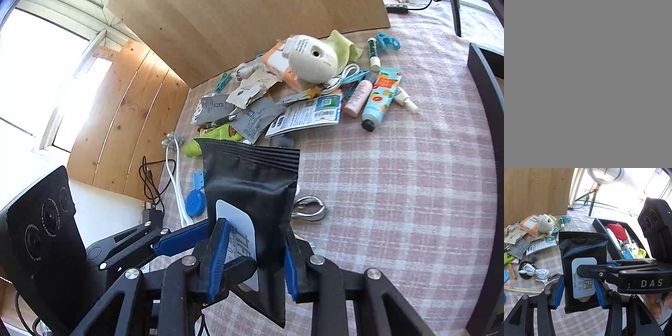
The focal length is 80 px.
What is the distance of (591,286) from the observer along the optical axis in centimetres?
11.0

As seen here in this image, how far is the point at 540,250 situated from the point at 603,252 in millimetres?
218

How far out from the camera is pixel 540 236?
21.7 centimetres

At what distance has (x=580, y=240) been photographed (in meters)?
0.105

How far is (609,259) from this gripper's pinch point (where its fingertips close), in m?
0.222

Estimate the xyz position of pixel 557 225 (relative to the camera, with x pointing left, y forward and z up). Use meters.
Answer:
(0.132, 0.323, 0.118)

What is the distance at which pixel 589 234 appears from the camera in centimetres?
10.8

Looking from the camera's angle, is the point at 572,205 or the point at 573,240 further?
the point at 572,205

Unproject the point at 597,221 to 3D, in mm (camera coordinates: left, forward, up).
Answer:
(-50, 376, 151)

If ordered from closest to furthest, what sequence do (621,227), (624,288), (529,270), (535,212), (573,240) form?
(624,288) < (573,240) < (529,270) < (535,212) < (621,227)

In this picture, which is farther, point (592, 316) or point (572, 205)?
point (572, 205)

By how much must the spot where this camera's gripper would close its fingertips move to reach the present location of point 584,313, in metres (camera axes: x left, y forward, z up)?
(-0.009, 0.054, -0.140)

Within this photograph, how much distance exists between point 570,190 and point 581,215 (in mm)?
192

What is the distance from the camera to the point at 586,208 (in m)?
0.511

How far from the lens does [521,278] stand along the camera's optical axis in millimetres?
164

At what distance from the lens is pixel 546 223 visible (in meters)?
0.209

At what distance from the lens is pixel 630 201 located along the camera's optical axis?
703mm

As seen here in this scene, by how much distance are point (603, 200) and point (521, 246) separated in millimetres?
701

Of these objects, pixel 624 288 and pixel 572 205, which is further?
pixel 572 205

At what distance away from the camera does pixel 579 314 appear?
176 millimetres

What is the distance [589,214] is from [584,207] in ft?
0.364

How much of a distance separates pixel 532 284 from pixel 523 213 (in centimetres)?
31.6

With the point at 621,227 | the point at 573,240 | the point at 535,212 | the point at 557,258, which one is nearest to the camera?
the point at 573,240

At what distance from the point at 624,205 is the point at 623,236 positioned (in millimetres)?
608

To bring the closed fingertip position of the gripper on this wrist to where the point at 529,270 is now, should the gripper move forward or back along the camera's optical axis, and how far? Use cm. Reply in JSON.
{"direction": "forward", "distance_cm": 4.0}

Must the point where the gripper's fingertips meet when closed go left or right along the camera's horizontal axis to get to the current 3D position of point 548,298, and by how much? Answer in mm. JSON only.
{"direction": "left", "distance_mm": 24}

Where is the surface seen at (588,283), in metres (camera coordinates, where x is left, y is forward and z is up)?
(-0.001, 0.109, -0.045)
